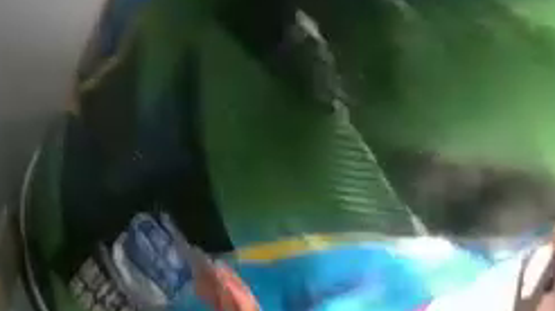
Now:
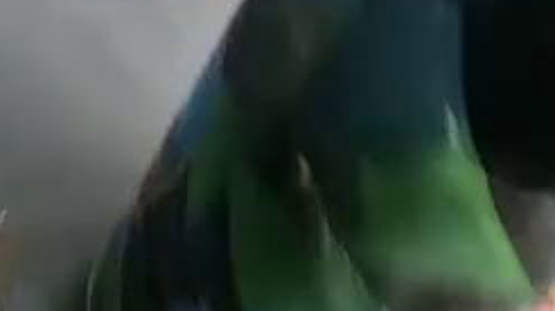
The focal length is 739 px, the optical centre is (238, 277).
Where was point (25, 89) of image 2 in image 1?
out of view
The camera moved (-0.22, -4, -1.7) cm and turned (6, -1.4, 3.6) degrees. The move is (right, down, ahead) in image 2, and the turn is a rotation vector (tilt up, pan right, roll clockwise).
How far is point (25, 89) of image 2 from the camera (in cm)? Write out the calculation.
Match in image 1: out of view, so can't triangulate
Depth ~ 18.0 cm
